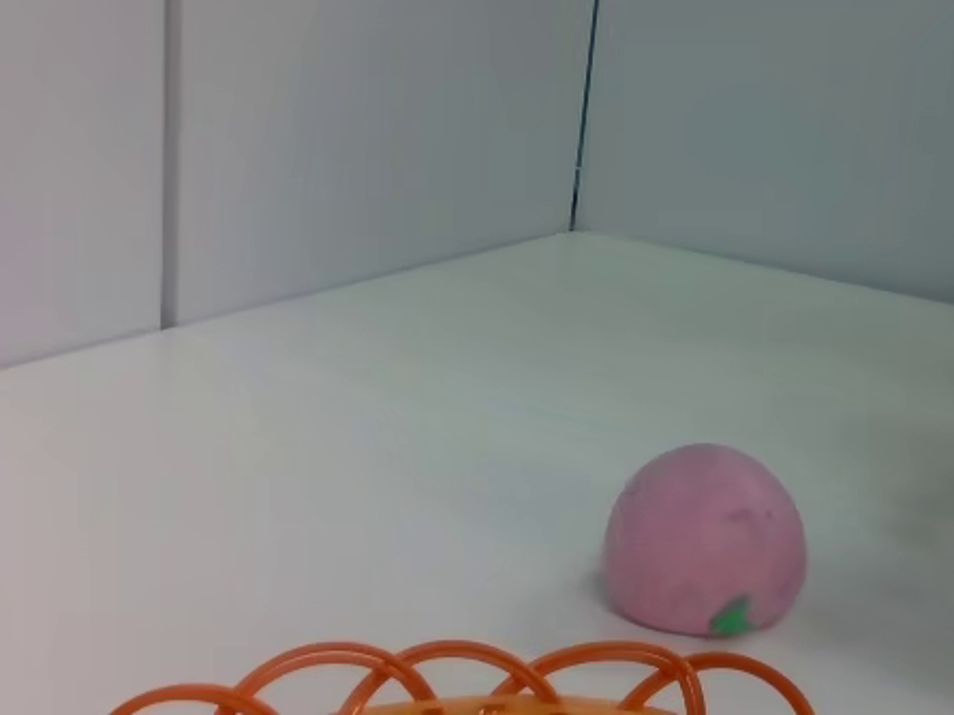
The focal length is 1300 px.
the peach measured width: 6.0 cm
